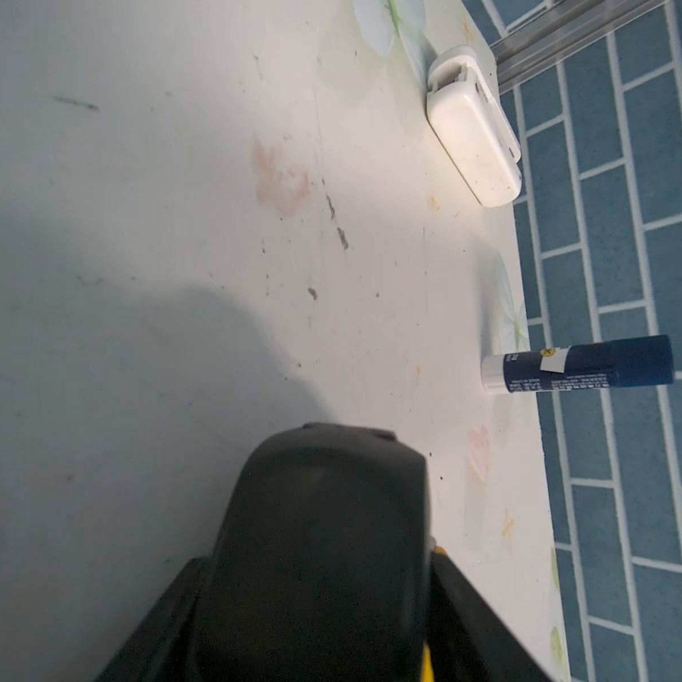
Q1. is the upright blue tube over 1 cm wide
(A) No
(B) Yes
A1. B

Q2. At what distance from the camera does the upright blue tube appear?
(A) 11 cm
(B) 22 cm
(C) 3 cm
(D) 6 cm
A2. B

